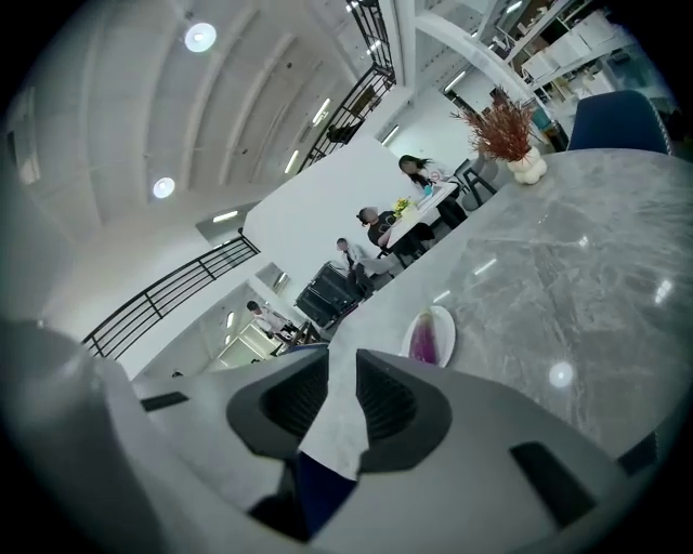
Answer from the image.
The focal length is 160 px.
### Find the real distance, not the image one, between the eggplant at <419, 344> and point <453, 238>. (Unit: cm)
42.6 cm.

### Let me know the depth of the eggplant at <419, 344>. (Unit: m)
0.270 m.

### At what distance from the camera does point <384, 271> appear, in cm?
169.9 cm.

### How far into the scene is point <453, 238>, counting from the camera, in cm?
51.0 cm.

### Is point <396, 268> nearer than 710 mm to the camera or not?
No.

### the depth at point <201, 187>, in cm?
438.0 cm.

